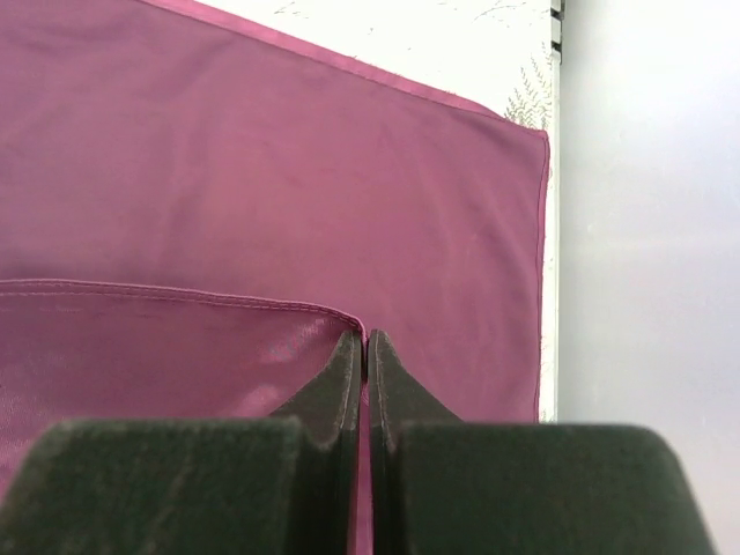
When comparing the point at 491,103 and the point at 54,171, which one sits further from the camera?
the point at 491,103

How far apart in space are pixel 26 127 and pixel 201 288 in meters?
0.096

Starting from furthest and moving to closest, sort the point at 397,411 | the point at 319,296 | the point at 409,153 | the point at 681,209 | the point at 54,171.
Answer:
1. the point at 681,209
2. the point at 409,153
3. the point at 319,296
4. the point at 54,171
5. the point at 397,411

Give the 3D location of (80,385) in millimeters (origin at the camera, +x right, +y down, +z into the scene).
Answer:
(-122, 43, 189)

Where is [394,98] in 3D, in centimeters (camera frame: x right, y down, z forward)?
(1.5, -11.5, 28.4)

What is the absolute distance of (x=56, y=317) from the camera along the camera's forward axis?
186 millimetres

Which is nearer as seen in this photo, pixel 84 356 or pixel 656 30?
pixel 84 356

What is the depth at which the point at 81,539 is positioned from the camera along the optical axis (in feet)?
0.095

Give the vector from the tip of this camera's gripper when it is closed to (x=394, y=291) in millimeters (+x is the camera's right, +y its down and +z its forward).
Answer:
(16, -13, 129)

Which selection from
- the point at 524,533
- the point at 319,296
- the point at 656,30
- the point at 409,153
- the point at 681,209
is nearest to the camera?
the point at 524,533

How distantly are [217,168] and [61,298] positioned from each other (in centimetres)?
9.1

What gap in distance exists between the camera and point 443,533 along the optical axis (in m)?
0.029

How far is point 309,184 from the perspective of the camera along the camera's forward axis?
251 mm

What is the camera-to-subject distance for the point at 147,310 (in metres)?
0.204

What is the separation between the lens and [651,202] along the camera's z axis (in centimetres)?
34.7

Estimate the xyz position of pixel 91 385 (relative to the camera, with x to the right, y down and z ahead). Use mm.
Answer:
(-119, 44, 191)

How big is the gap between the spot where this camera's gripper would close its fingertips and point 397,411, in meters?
0.068

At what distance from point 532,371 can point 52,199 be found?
31.6cm

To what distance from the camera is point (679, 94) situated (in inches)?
13.23

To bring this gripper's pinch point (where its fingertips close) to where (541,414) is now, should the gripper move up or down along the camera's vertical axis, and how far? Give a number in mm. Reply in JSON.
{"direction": "down", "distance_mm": 83}

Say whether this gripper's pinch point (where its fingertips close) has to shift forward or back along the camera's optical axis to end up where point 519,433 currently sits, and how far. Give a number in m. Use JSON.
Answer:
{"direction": "back", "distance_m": 0.116}

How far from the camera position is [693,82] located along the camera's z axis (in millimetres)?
328

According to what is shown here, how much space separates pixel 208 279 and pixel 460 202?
0.175m

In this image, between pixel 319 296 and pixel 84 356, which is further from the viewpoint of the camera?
pixel 319 296

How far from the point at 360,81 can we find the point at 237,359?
6.91 inches

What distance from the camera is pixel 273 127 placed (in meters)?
0.241

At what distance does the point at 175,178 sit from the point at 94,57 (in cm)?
6.0
